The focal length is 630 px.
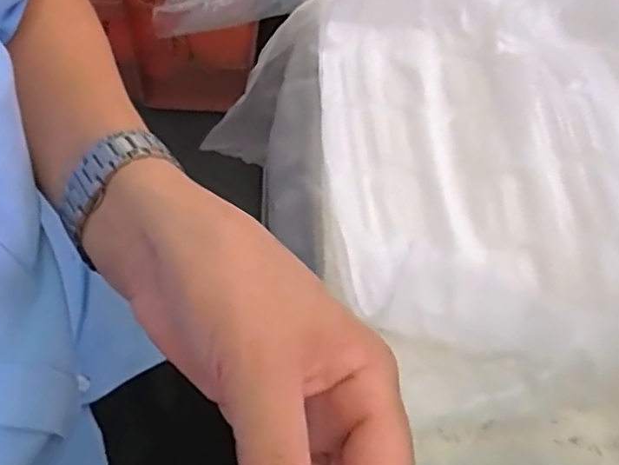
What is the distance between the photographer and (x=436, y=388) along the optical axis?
33.5cm

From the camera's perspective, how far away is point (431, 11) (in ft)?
1.44

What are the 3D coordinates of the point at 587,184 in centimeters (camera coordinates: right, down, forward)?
(15.3, -2.9, 39.5)

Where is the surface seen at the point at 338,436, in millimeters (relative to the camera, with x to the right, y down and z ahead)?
(8, 73, 242)

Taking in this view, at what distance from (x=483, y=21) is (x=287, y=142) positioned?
0.15 meters

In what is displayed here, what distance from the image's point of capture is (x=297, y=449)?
0.21 metres

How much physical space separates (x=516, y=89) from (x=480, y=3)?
0.07 m

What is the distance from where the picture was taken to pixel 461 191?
0.39 metres

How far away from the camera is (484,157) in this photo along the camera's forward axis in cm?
39.9

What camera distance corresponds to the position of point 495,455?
1.132ft

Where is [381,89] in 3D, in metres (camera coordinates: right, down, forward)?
(0.043, -0.093, 0.415)

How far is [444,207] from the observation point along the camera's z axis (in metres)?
0.39

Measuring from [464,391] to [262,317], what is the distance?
151 mm

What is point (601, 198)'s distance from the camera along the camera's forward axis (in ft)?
1.29

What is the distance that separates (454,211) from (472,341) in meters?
0.08

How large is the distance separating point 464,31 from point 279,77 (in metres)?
0.13

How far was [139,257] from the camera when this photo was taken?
24.8cm

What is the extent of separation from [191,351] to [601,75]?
32.5 cm

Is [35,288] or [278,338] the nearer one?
[278,338]
